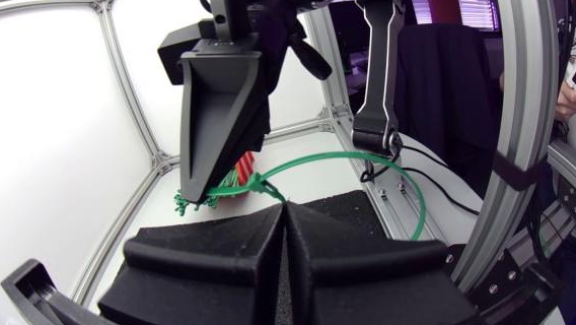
Between pixel column 457, row 59 and pixel column 448, row 184, which is further from where the shot was taken?
[1] pixel column 448, row 184
[2] pixel column 457, row 59
2
Looking at this photo, what's the depth of pixel column 471, row 161?
[1] 291 millimeters
[2] 1452 millimeters
[3] 849 millimeters
[4] 497 millimeters
3
Find the depth of pixel column 451, row 179.
[1] 1682 millimeters
[2] 832 millimeters
[3] 204 millimeters
[4] 412 millimeters
4
